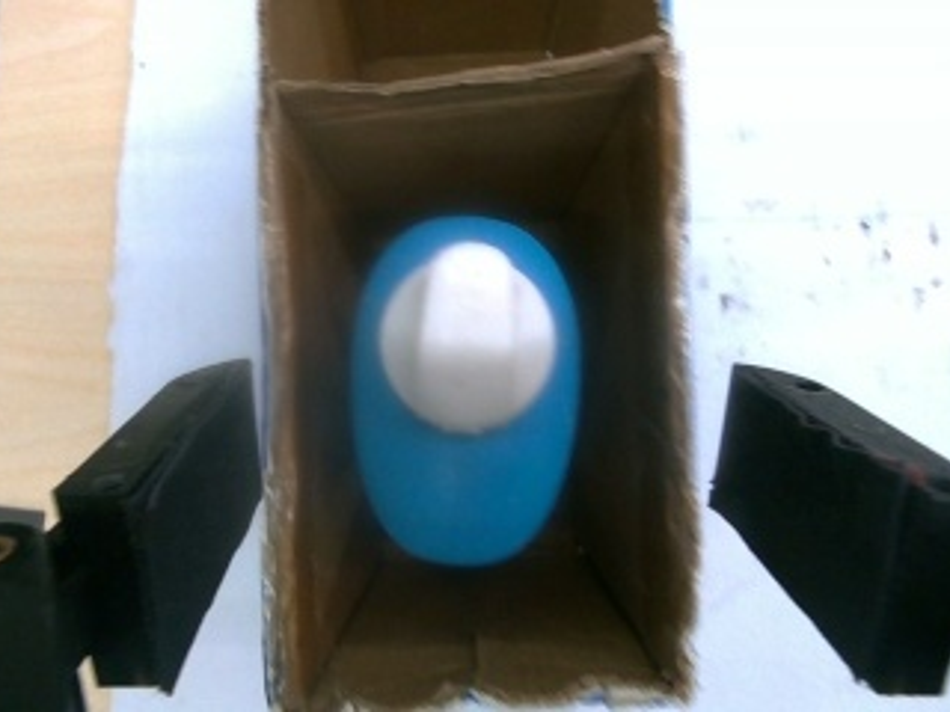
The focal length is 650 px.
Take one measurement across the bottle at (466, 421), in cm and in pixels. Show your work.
True span ≈ 8.0 cm
Opposite edges: (466, 218), (466, 565)
Span in pixels = 565 − 218 = 347 px
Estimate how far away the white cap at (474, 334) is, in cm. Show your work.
True span ≈ 3.2 cm
Opposite edges: (406, 403), (530, 279)
Span in pixels = √((530 − 406)² + (403 − 279)²) = 175 px
Distance = focal length × true span / span in pixels = 650 × 3.2 / 175 = 11.9 cm
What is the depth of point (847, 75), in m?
0.313
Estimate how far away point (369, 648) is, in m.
0.172
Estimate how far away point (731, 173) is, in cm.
31.3
